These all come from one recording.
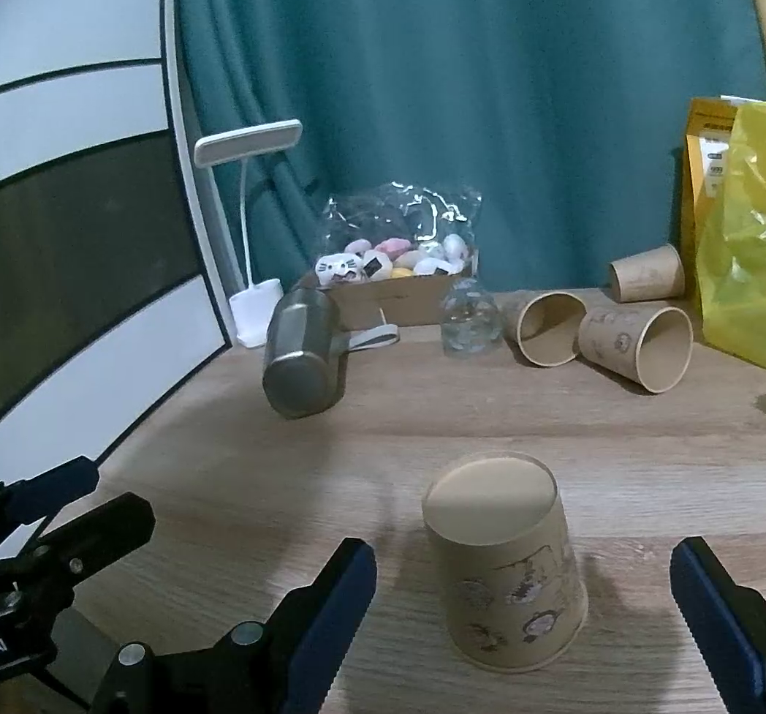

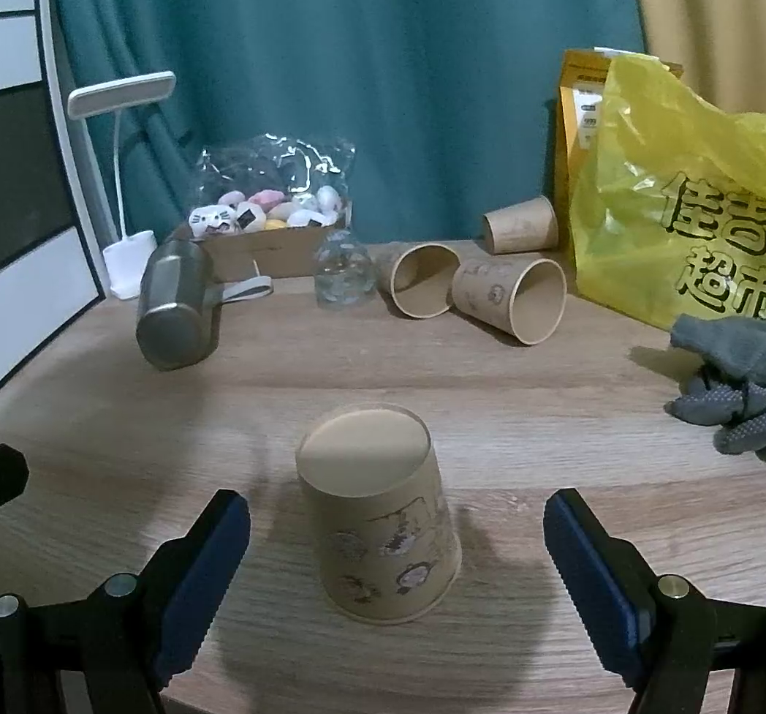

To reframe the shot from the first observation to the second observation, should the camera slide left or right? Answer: right
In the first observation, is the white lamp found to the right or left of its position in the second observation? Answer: right
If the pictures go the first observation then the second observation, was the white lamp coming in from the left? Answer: no
